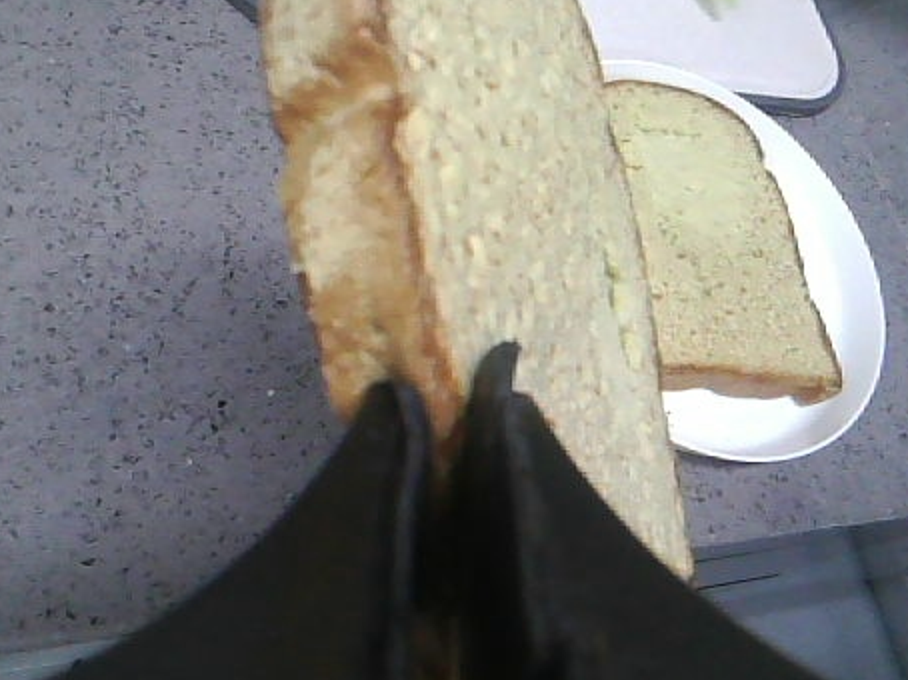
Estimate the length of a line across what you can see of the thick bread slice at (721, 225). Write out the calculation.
Real size ~ 13.7 cm
Edge pixels: (696, 95), (755, 397)
Apparent size = sqrt((755 - 696)**2 + (397 - 95)**2) = 308 px
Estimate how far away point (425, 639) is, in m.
0.108
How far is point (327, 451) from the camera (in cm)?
32.0
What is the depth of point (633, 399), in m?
0.166
